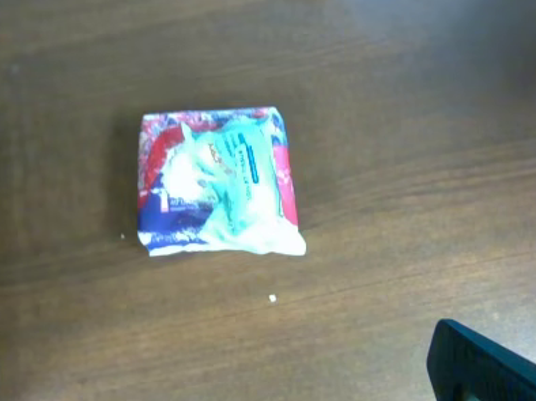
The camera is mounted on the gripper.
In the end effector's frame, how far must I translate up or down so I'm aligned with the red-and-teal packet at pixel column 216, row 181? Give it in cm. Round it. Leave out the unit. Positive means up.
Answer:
-8
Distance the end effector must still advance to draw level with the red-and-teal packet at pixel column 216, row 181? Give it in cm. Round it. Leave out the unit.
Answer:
26
